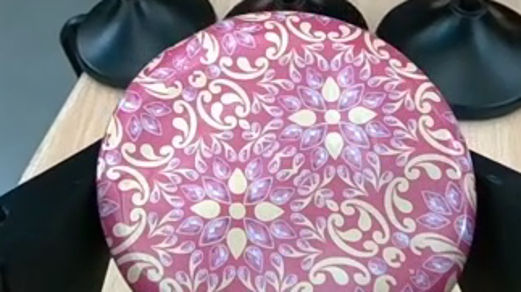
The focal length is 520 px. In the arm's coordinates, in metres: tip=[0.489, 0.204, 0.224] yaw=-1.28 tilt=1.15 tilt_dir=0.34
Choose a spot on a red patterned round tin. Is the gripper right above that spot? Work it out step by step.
Red patterned round tin: at (287, 178)
Spot straight below the gripper: (274, 162)
Offset right in the image ≈ 0.002 m
Offset up in the image ≈ -0.017 m
Image right, in the arm's axes = (cos(yaw), sin(yaw)) = (cos(-1.28), sin(-1.28)) = (0.287, -0.958)
Image up, in the arm's axes = (-sin(yaw), cos(yaw)) = (0.958, 0.287)
Move = offset right × image right + offset up × image up = 0.002 × (0.287, -0.958) + (-0.017) × (0.958, 0.287) = (-0.016, -0.007) m
Target = tip + move = (0.489, 0.204) + (-0.016, -0.007) = (0.473, 0.197) m
Length of the move = √((-0.016)² + (-0.007)²) = 0.017 m
Lined up (within 0.02 m)? 0.017 < 0.02, so yes
